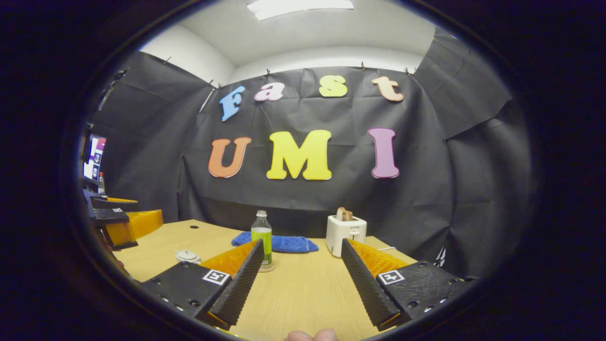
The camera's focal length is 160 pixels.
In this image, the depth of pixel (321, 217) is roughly 0.72 m.
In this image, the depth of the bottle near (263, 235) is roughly 0.39 m.
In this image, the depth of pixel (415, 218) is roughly 0.59 m.
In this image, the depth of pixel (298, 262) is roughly 0.46 m.
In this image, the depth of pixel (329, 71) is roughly 0.97 m.
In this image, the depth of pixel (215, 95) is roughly 1.16 m.
